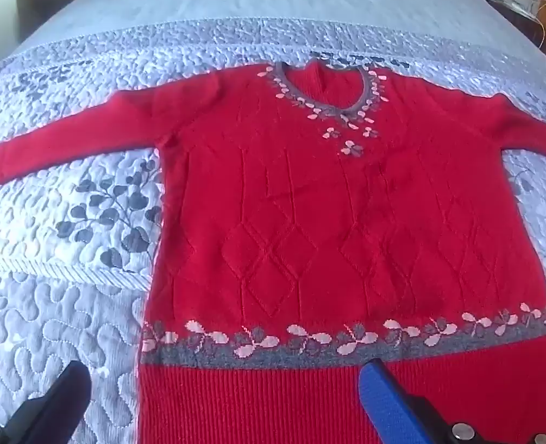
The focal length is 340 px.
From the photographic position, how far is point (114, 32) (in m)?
0.633

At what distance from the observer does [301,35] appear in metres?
0.613

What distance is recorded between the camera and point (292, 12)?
695 mm

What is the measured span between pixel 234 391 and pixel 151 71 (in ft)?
1.673

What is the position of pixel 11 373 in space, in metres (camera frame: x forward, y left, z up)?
(0.196, 0.220, -0.123)

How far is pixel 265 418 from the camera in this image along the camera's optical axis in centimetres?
20.4

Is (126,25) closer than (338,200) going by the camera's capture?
No

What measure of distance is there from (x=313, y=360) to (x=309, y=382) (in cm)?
1.7

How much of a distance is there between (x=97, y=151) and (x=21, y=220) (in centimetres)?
12.9

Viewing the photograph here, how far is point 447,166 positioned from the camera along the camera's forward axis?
0.376m

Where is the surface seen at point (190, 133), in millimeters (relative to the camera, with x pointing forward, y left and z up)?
(390, 98, 110)

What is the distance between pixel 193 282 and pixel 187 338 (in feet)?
0.158

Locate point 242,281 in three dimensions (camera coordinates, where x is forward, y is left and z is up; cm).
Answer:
(26.6, 2.5, -4.8)

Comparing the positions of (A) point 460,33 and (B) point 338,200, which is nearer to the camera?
(B) point 338,200

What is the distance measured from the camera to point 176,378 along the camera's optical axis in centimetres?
21.3

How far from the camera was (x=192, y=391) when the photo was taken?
21.0 centimetres

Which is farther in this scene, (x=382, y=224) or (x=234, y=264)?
(x=382, y=224)

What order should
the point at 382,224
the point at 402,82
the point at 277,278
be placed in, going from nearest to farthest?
the point at 277,278
the point at 382,224
the point at 402,82

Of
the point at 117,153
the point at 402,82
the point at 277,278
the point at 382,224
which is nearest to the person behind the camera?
the point at 277,278

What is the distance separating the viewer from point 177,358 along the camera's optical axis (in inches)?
8.74

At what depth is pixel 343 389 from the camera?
0.219m

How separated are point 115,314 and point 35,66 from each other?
2.215ft

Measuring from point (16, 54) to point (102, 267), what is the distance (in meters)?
0.823
